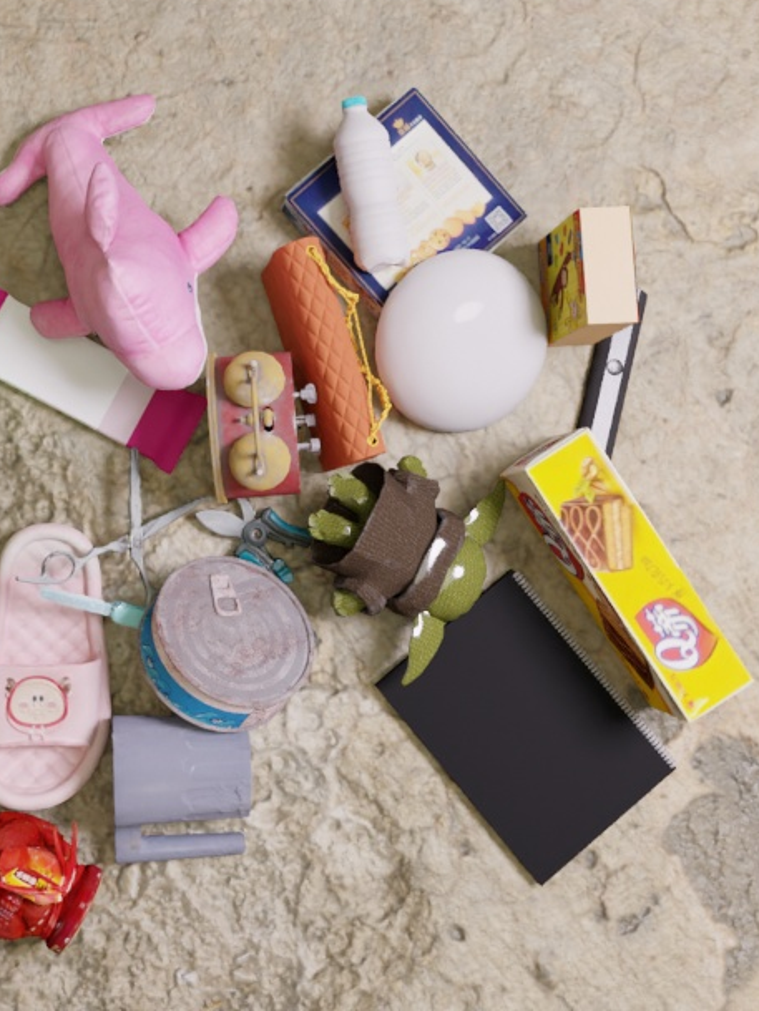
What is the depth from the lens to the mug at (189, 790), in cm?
117.8
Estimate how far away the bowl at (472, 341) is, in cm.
121.1
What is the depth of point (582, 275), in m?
1.184
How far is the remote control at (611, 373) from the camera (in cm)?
125.6
